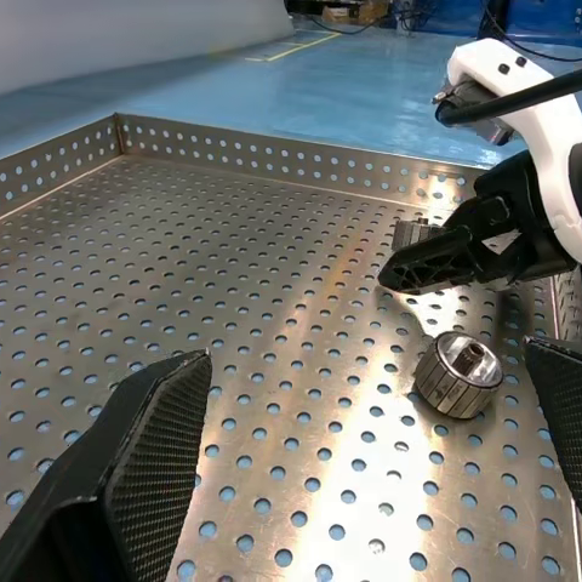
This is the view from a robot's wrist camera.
The true width of the roller at (456, 372) is 35 millimeters.
